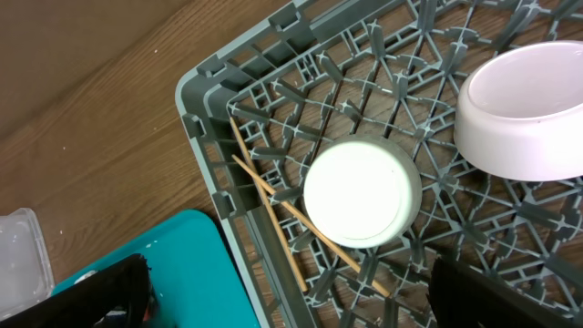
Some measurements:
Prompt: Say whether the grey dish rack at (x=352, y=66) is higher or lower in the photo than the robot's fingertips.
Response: The grey dish rack at (x=352, y=66) is higher in the photo.

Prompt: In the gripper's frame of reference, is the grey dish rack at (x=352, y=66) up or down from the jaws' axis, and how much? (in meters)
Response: The up/down offset of the grey dish rack at (x=352, y=66) from the tool axis, in gripper coordinates, is 0.028 metres up.

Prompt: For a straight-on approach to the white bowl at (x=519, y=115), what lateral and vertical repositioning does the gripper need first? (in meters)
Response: 0.163 metres right and 0.015 metres up should do it.

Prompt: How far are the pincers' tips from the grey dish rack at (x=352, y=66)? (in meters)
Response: The fingertips are 0.313 metres from the grey dish rack.

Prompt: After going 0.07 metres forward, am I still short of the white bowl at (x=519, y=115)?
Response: yep

